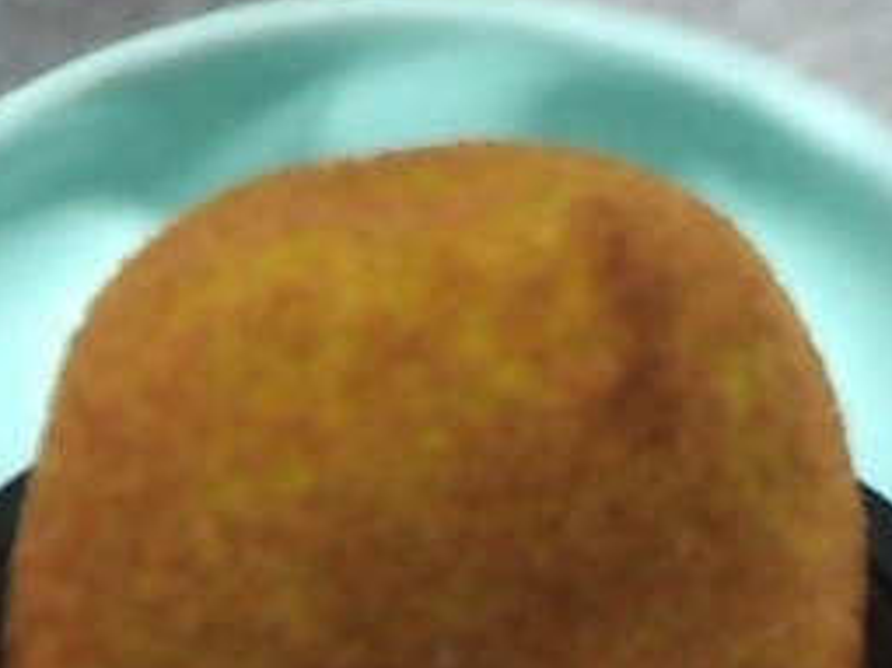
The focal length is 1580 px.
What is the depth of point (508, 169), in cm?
9.8
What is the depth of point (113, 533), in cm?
8.6
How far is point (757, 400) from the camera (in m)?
0.09
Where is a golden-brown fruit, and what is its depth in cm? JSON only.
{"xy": [446, 554], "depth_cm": 8.4}
